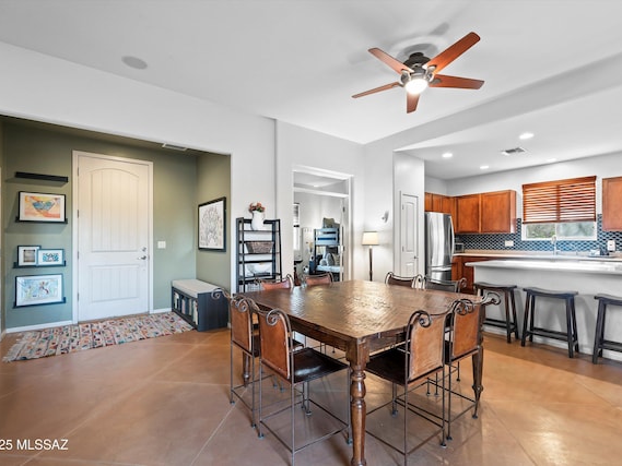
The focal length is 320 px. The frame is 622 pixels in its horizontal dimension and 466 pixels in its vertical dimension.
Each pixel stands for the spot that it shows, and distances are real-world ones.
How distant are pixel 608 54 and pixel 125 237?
20.5 feet

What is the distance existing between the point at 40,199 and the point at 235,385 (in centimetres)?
383

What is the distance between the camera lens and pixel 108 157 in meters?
4.91

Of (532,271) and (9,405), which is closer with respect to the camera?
(9,405)

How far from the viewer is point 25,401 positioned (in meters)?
2.48

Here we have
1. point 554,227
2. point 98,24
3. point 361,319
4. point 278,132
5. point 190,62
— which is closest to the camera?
point 361,319

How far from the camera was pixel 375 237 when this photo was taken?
17.1ft

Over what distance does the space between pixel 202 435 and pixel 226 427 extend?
6.0 inches

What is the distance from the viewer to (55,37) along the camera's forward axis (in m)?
2.80

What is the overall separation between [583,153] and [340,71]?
4.48 meters

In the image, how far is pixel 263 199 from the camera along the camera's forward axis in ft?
14.9

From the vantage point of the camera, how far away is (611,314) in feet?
10.3

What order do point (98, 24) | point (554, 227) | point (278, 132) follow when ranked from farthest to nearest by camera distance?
point (554, 227) > point (278, 132) > point (98, 24)

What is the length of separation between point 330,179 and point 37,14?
4.02m

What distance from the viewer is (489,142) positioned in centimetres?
444

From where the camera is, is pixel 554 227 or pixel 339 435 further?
pixel 554 227

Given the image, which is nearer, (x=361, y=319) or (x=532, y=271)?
(x=361, y=319)

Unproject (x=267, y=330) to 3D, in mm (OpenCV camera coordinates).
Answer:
(-251, 566, 1852)

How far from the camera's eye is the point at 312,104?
4.01m

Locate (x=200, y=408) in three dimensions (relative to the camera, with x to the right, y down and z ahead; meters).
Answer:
(-0.80, 1.28, 2.34)

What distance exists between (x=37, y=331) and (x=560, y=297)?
20.7 feet

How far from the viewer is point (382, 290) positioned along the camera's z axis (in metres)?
2.76

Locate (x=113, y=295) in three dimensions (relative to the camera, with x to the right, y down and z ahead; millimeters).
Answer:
(-2985, 941, 4903)
